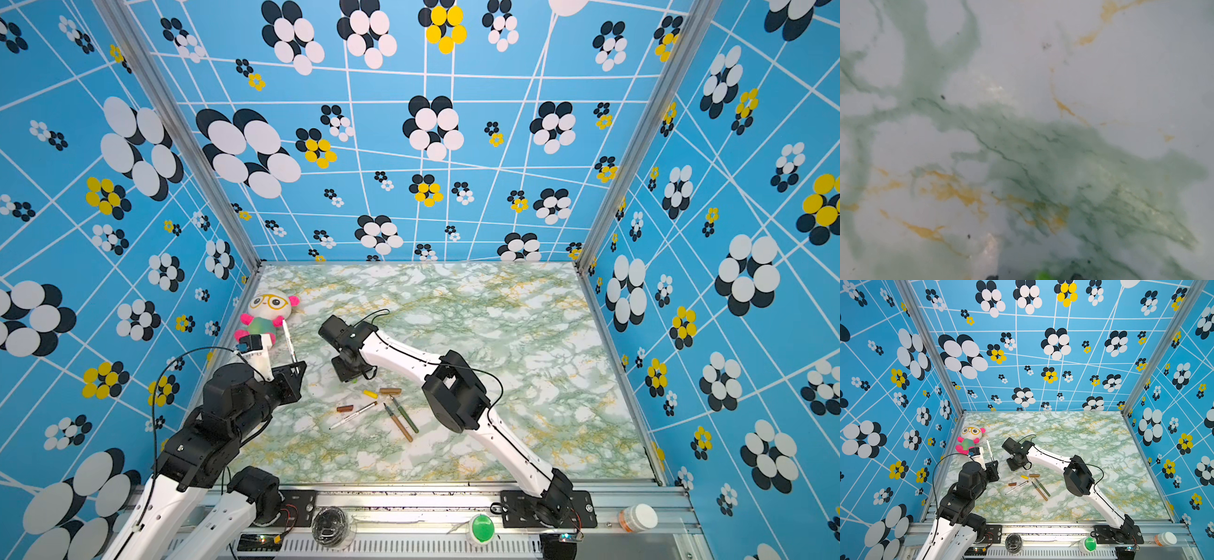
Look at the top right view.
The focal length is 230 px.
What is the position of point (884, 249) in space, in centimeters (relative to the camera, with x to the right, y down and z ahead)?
(-6.5, 4.7, 10.5)

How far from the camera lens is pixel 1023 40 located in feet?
0.297

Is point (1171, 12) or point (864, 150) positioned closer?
point (1171, 12)

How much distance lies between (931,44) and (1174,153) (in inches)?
3.97

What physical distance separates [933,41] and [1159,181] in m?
0.101

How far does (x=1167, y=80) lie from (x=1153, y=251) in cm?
6.2

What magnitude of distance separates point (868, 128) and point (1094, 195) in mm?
99

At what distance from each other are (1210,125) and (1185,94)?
14 mm

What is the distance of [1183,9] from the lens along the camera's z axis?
8.2cm

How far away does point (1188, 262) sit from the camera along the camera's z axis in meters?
0.086

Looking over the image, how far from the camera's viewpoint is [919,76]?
3.83 inches

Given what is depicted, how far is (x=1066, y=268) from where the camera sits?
0.094 metres

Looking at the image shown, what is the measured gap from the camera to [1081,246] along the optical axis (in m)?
0.092

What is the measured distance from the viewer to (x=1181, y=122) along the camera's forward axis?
84 millimetres

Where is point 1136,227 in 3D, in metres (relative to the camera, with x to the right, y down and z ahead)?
(0.043, 0.032, 0.088)

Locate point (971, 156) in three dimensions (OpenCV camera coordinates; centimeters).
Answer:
(-2.3, 0.7, 9.6)

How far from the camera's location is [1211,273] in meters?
0.085

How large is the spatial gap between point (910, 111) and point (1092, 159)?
7.7 centimetres

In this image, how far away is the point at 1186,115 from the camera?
84 mm

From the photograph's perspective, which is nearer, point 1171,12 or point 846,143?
point 1171,12

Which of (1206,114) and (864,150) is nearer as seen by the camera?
(1206,114)
